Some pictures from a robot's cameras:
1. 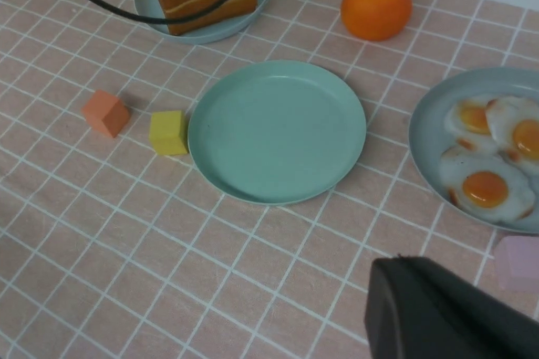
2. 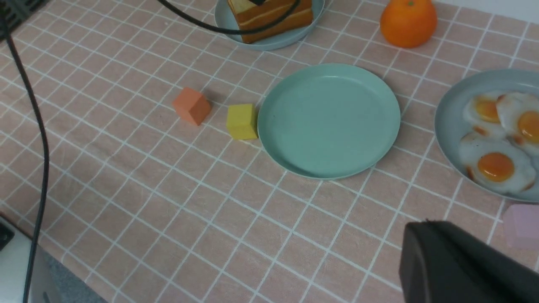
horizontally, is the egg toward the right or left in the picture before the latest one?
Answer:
right
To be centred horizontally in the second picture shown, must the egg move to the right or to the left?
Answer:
left
